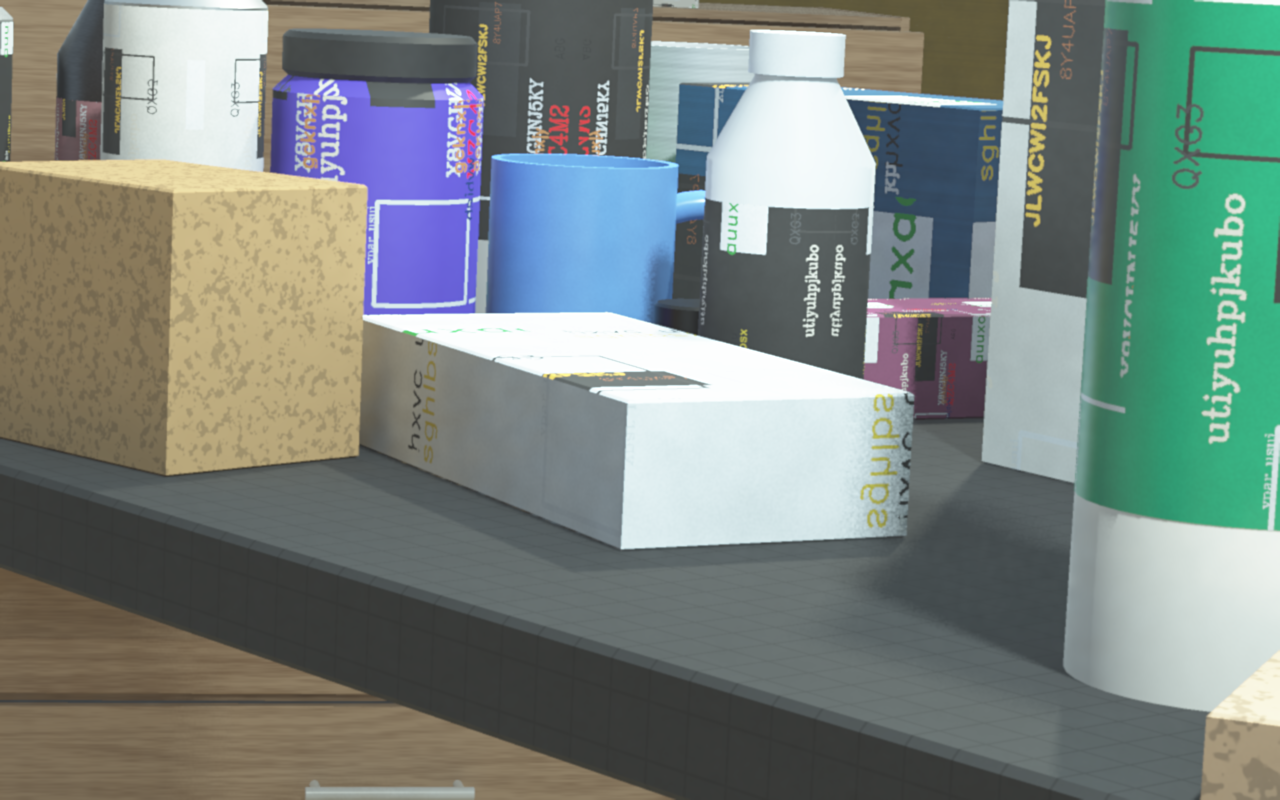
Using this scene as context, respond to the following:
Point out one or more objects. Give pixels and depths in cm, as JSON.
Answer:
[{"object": "bottle", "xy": [790, 211], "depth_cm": 102.4}]

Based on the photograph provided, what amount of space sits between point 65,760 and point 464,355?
1.912 m

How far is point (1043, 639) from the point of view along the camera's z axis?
0.775 metres

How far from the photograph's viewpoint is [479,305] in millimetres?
1288

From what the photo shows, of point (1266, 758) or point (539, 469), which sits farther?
point (539, 469)

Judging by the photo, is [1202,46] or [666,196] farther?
[666,196]

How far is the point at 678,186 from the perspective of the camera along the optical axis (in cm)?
137.0

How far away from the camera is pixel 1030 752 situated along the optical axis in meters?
0.664

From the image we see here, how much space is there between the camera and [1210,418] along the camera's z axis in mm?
700

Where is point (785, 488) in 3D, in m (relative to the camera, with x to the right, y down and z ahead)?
(0.039, 0.023, 0.881)

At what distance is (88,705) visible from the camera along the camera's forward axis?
278.1 cm

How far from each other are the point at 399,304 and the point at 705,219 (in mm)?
113

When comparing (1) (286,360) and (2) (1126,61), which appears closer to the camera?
(2) (1126,61)

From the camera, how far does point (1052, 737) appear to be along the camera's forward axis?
678mm

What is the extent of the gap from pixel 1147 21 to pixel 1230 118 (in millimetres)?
29

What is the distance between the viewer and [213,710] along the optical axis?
9.184 ft

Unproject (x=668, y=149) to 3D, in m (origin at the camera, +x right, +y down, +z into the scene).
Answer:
(0.012, -0.108, 1.433)

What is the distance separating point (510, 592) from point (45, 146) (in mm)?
1898
